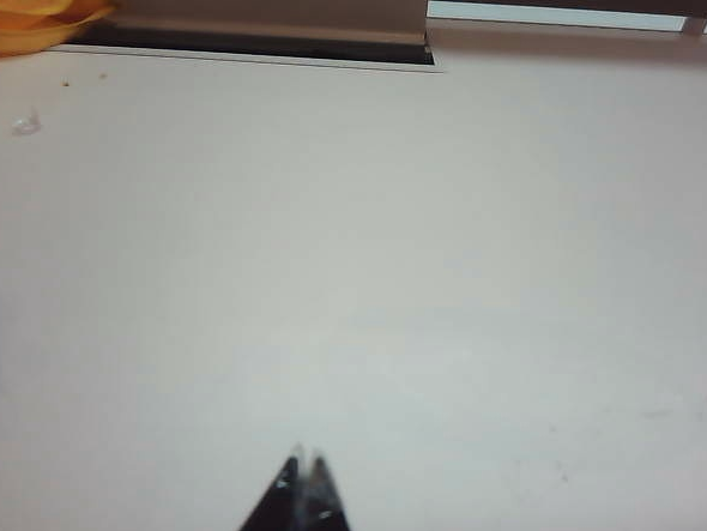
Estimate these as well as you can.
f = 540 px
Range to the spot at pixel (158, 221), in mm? 321mm
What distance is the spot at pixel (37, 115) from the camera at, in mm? 407mm
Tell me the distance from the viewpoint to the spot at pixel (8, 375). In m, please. 0.236m
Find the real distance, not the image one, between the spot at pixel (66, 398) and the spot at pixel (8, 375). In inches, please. 1.2in
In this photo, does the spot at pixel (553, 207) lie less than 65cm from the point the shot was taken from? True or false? true
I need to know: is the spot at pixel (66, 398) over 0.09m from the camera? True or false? true
